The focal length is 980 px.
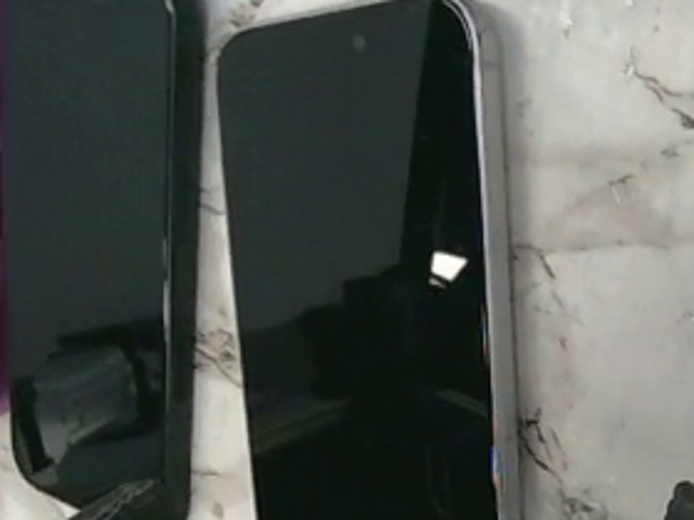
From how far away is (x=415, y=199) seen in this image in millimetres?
196

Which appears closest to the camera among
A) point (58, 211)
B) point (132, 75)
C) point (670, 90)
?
point (670, 90)

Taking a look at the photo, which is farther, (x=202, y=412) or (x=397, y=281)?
(x=202, y=412)

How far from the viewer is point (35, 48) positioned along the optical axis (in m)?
0.271

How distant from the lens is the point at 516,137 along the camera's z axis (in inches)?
7.55

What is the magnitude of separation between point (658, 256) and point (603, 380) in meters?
0.026

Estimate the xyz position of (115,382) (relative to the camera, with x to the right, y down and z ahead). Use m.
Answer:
(-0.061, 0.033, 0.263)

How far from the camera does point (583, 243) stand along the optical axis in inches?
7.22

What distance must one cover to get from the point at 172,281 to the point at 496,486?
0.100 meters

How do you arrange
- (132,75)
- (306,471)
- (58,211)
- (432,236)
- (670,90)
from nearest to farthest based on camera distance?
(670,90)
(432,236)
(306,471)
(132,75)
(58,211)

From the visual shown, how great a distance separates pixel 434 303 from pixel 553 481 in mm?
43

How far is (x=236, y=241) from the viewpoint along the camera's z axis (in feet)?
0.751

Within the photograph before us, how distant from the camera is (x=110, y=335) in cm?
26.3

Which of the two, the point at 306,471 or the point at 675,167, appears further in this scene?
the point at 306,471

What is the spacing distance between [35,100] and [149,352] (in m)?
0.075

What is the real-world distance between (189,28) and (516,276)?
100mm

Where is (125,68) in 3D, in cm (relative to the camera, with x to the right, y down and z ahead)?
(-5.3, -4.5, 24.8)

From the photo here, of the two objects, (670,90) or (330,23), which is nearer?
(670,90)

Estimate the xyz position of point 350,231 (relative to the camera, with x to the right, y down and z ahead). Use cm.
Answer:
(0.1, -0.6, 20.8)

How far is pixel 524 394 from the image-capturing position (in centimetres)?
19.4

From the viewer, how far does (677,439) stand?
0.567 ft

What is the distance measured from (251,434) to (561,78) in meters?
0.109

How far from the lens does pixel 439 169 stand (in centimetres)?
19.2
